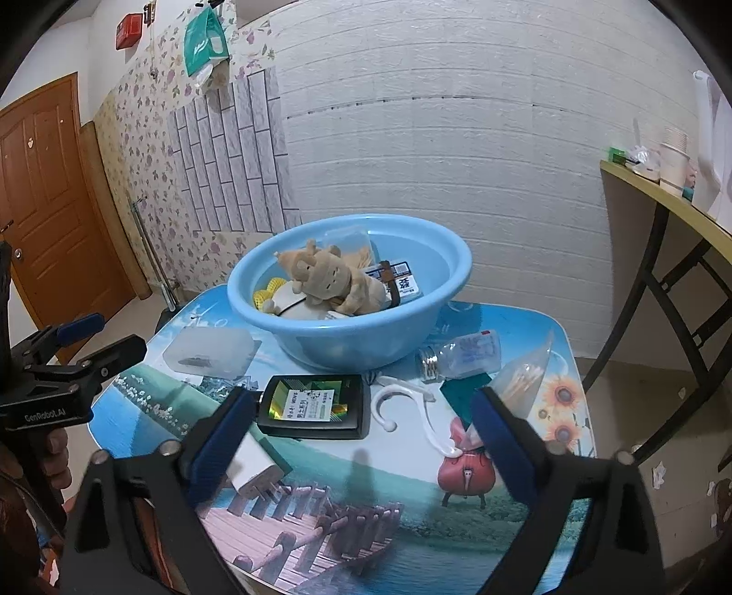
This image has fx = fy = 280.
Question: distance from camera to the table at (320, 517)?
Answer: Maybe 16.0 centimeters.

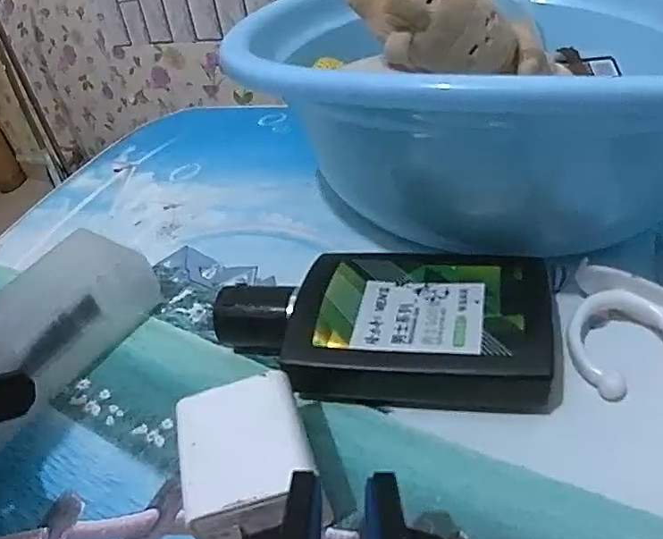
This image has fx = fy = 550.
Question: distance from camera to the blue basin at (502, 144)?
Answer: Maybe 16.4 centimeters.

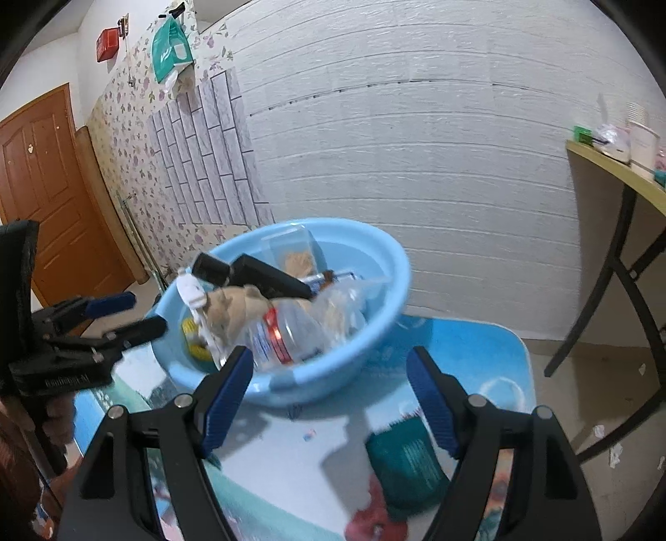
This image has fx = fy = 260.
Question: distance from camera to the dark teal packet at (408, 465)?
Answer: Maybe 14.8 centimeters.

